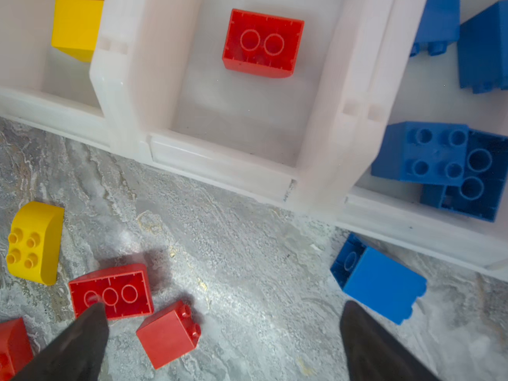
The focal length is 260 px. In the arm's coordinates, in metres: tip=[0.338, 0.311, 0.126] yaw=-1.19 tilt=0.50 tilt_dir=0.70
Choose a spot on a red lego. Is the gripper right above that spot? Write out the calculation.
Red lego: pixel (264, 38)
Spot straight below the gripper: (241, 238)
Error right in the image ≈ 0.017 m
Error up in the image ≈ 0.134 m
Image right, in the arm's axes = (cos(yaw), sin(yaw)) = (cos(-1.19), sin(-1.19)) = (0.372, -0.928)
Image up, in the arm's axes = (-sin(yaw), cos(yaw)) = (0.928, 0.372)
Move = error right × image right + error up × image up = 0.017 × (0.372, -0.928) + 0.134 × (0.928, 0.372) = (0.131, 0.034) m
New position = tip + move = (0.338, 0.311) + (0.131, 0.034) = (0.469, 0.345) m
Distance to move = √(0.131² + 0.034²) = 0.135 m
Lined up (within 0.02 m)? 0.135 ≥ 0.02, so no
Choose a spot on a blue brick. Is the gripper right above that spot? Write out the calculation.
Blue brick: pixel (424, 149)
Spot straight below the gripper: (241, 238)
Error right in the image ≈ 0.104 m
Error up in the image ≈ 0.061 m
Image right, in the arm's axes = (cos(yaw), sin(yaw)) = (cos(-1.19), sin(-1.19)) = (0.372, -0.928)
Image up, in the arm's axes = (-sin(yaw), cos(yaw)) = (0.928, 0.372)
Move = error right × image right + error up × image up = 0.104 × (0.372, -0.928) + 0.061 × (0.928, 0.372) = (0.095, -0.074) m
New position = tip + move = (0.338, 0.311) + (0.095, -0.074) = (0.433, 0.237) m
Distance to move = √(0.095² + (-0.074)²) = 0.120 m
Lined up (within 0.02 m)? 0.120 ≥ 0.02, so no
